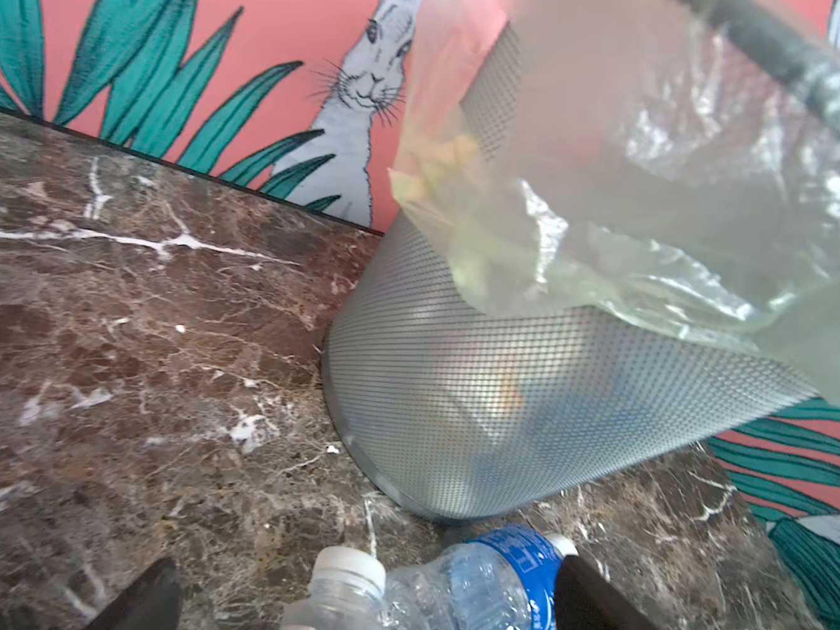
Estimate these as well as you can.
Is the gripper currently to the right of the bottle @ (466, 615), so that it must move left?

no

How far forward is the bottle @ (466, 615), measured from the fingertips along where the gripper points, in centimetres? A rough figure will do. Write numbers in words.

eight centimetres

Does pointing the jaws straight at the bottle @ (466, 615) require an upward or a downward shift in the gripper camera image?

down

